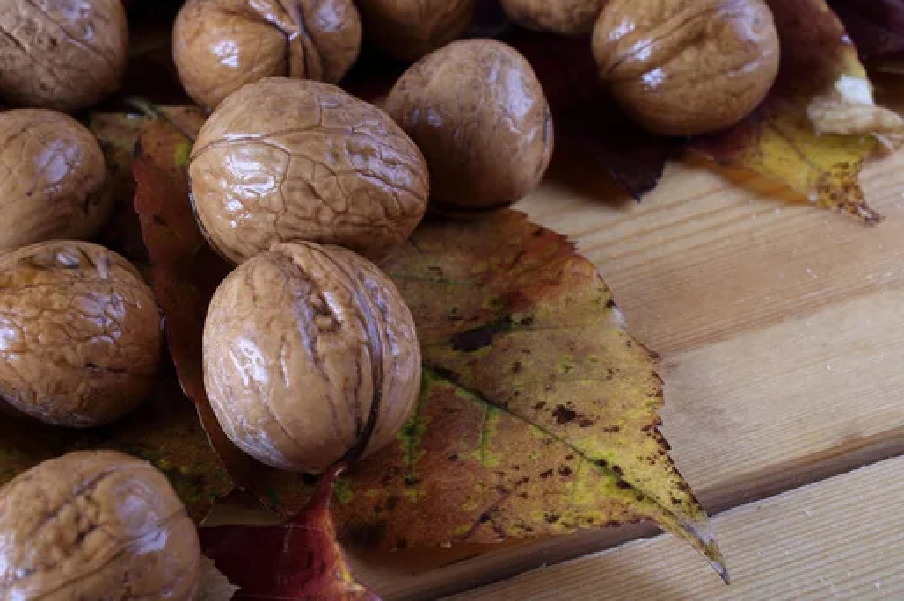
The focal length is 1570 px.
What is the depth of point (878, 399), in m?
0.277
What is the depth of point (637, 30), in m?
0.315
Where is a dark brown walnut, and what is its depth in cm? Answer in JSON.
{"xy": [305, 173], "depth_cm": 26.9}
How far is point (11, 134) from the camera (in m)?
0.286
